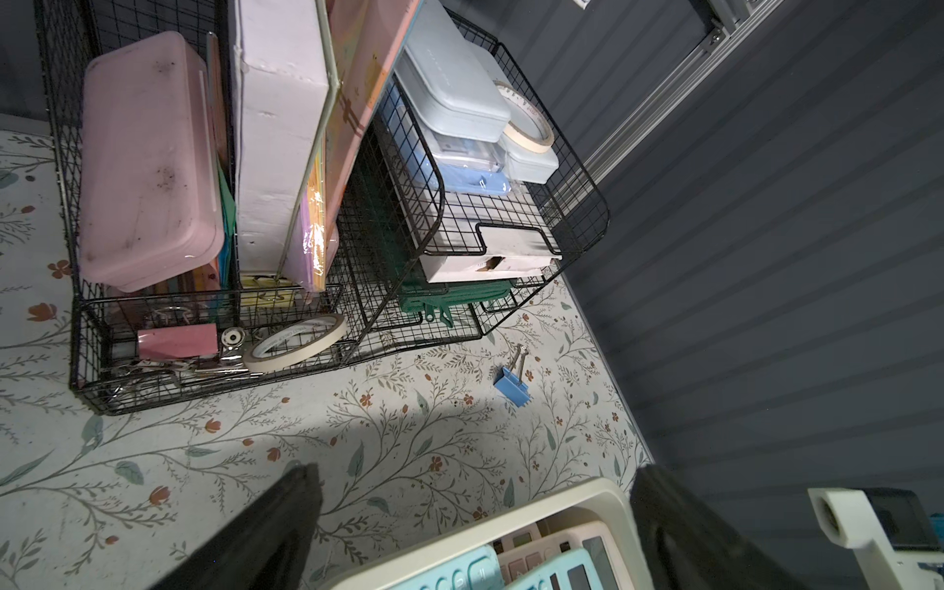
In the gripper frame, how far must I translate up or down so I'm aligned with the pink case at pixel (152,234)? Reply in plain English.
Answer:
In the gripper frame, the vertical correction needed to align with the pink case at pixel (152,234) is 2.2 cm up.
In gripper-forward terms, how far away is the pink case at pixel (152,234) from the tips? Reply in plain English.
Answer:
Along where the gripper points, the separation between its tips and the pink case at pixel (152,234) is 15.3 cm.
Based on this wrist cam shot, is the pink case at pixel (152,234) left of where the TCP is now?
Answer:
Yes
